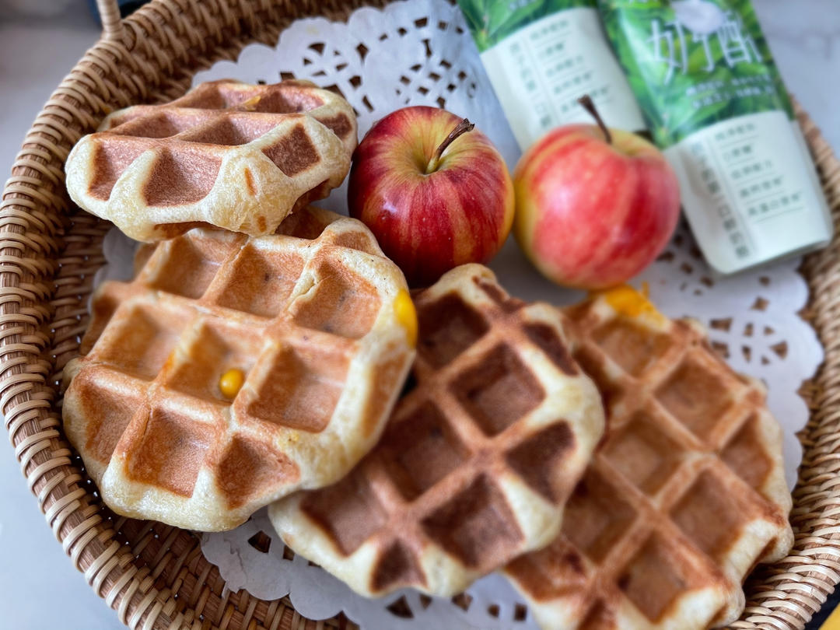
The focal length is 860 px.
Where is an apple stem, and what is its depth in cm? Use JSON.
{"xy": [447, 143], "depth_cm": 29.2}
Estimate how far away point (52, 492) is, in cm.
26.3
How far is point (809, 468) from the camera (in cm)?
32.6
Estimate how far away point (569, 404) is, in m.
0.262
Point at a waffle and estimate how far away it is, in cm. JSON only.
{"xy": [252, 327], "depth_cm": 27.1}
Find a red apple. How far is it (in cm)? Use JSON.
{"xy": [594, 204], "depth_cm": 31.0}
